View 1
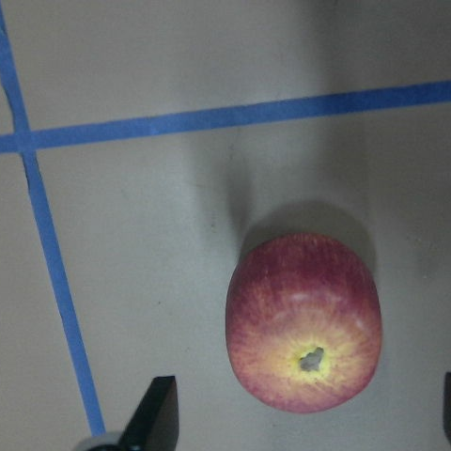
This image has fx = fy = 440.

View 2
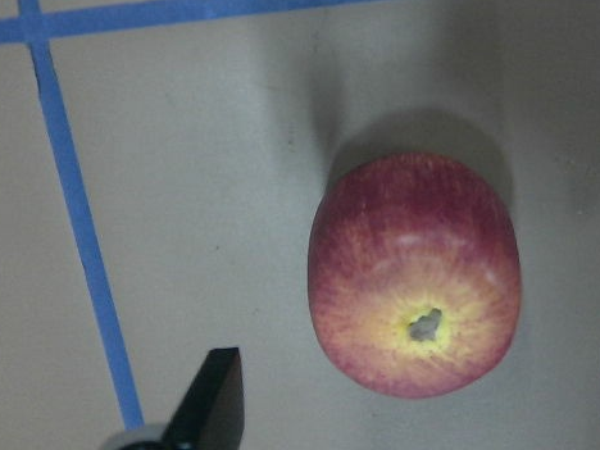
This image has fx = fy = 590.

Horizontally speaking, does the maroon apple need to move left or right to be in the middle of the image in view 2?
left

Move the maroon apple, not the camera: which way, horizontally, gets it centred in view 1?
left

